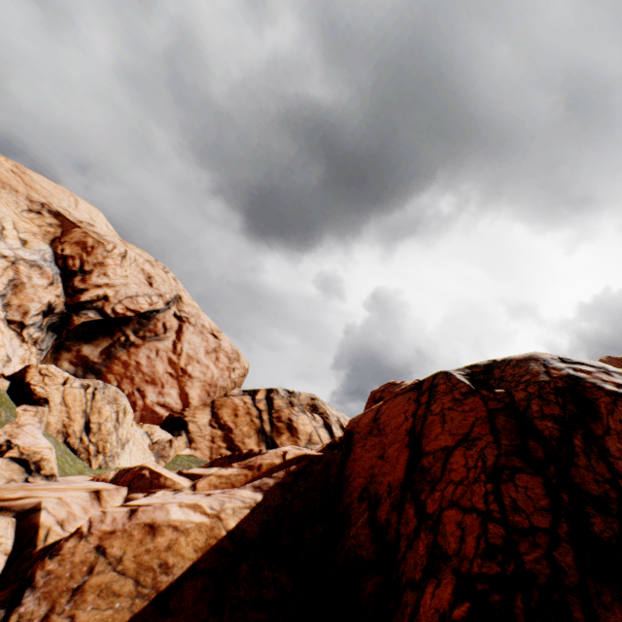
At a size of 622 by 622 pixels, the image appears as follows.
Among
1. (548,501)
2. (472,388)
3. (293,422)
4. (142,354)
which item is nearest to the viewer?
(548,501)

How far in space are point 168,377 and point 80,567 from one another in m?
30.8

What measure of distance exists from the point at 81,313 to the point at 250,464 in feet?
82.1

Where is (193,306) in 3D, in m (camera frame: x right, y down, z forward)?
(-16.00, -0.60, 42.50)

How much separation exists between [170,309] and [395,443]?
33.3 meters

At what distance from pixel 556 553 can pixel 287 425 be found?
33135 mm

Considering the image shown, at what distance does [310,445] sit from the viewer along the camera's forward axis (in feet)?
121

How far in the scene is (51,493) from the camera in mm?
12836

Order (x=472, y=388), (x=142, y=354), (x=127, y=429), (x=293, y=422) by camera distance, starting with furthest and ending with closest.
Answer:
(x=293, y=422)
(x=142, y=354)
(x=127, y=429)
(x=472, y=388)

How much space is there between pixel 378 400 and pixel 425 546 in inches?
422

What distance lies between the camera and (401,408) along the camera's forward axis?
599 inches

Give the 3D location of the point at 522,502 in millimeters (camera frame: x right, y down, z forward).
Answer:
(5931, 5386, 8727)

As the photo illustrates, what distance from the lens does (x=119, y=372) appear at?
3422 cm

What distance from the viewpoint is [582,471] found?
930cm

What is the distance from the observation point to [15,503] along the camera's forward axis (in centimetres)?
1155

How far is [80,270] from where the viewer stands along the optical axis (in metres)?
31.4

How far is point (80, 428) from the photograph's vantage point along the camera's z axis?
853 inches

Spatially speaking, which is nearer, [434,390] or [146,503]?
[146,503]

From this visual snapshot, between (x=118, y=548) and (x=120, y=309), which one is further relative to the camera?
(x=120, y=309)

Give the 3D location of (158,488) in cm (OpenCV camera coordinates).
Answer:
(-775, 904, 1584)

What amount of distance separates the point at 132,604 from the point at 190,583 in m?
1.54

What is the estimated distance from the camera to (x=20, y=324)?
1077 inches
